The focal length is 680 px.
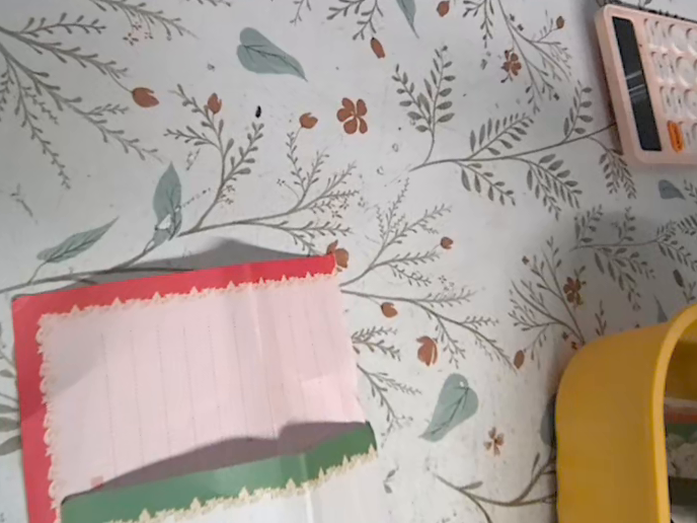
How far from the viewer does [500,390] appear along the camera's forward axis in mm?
315

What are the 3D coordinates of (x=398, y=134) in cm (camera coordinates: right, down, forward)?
(2.2, -5.5, 30.5)

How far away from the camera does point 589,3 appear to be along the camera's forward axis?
38.9 centimetres

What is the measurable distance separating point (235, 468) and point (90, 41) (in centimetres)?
15.2

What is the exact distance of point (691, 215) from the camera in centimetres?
40.6

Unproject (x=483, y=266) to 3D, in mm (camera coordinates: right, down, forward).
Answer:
(61, 0, 320)

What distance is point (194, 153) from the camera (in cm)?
25.5

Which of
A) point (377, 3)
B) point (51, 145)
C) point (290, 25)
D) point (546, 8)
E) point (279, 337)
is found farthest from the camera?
point (546, 8)

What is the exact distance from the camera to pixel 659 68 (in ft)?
1.27

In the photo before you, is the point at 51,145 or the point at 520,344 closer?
the point at 51,145

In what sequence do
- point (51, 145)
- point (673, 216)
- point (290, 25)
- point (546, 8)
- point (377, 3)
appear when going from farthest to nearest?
point (673, 216) → point (546, 8) → point (377, 3) → point (290, 25) → point (51, 145)

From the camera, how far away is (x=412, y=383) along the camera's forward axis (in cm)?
29.1

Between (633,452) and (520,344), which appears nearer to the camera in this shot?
(633,452)

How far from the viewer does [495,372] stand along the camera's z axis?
1.032ft

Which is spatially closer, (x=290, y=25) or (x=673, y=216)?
(x=290, y=25)

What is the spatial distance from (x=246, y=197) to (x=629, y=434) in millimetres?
166

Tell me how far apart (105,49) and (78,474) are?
0.14 m

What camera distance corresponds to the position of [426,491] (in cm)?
28.7

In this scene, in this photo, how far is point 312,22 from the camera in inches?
11.44

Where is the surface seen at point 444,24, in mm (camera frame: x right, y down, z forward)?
(46, -110, 330)

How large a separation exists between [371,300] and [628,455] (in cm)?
10.9

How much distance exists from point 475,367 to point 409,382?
0.04 metres

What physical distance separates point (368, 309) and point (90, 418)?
0.12 metres
